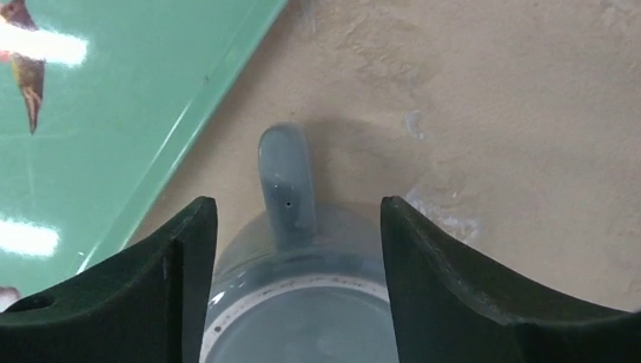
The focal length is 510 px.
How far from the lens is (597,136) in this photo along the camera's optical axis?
250 mm

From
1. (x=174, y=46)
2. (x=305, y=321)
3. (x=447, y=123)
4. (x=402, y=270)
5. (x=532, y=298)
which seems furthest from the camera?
(x=447, y=123)

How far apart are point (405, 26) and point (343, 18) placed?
0.095 ft

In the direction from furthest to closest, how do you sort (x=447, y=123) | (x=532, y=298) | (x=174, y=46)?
(x=447, y=123) > (x=174, y=46) > (x=532, y=298)

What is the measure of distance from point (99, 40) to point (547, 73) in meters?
0.206

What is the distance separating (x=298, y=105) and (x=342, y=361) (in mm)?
114

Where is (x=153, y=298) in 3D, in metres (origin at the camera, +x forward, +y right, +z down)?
(0.086, -0.028, 0.020)

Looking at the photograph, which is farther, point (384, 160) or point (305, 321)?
point (384, 160)

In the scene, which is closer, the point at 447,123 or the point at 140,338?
the point at 140,338

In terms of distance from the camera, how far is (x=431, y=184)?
249 mm

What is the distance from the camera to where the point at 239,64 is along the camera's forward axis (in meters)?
0.215

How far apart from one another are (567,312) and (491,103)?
0.188 meters

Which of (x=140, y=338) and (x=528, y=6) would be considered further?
(x=528, y=6)

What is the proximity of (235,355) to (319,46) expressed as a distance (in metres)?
0.136

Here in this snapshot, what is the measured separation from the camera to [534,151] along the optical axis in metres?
0.249

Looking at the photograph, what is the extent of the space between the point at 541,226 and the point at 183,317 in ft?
0.670

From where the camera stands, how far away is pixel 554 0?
0.233m

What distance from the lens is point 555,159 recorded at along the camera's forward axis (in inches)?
9.87

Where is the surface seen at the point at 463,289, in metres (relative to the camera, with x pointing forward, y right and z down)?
(0.082, 0.022, 0.017)

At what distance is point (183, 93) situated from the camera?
22.7 cm

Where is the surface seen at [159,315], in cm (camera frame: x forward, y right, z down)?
(9.0, -2.8, 2.3)

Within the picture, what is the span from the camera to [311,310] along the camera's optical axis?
16.9cm

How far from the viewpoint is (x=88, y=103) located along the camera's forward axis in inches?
8.86
